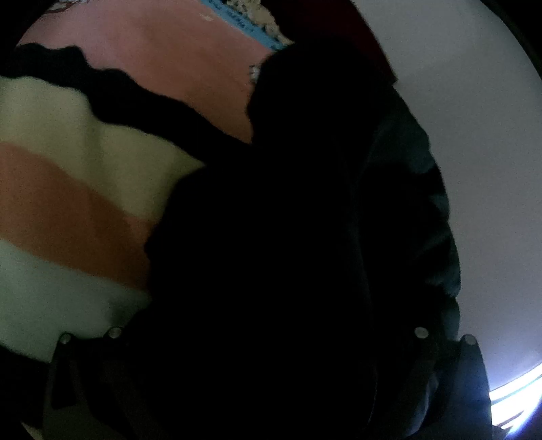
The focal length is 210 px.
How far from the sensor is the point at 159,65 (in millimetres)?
116

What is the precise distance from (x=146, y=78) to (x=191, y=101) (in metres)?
0.044

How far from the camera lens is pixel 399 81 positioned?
111.6 cm

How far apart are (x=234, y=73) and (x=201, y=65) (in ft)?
0.241

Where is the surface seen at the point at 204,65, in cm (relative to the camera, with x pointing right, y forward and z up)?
(-7.2, 17.2, 18.2)

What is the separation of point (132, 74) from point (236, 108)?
0.124m

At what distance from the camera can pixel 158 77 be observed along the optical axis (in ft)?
0.372

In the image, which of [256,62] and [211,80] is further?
[256,62]

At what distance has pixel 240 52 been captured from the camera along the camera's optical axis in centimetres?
28.6

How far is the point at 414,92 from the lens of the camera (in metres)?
1.025

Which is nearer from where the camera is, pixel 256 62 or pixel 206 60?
pixel 206 60

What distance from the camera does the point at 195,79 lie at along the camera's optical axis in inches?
5.93

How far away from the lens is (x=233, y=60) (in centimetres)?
24.5

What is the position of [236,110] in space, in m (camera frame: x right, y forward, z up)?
(-0.034, 0.196, 0.126)

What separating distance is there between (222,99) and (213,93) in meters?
0.013

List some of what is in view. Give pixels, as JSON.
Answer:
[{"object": "garment", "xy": [271, 254]}, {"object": "white wall", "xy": [474, 118]}, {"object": "pink bedsheet", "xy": [163, 58]}]

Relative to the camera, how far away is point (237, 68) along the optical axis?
0.242m
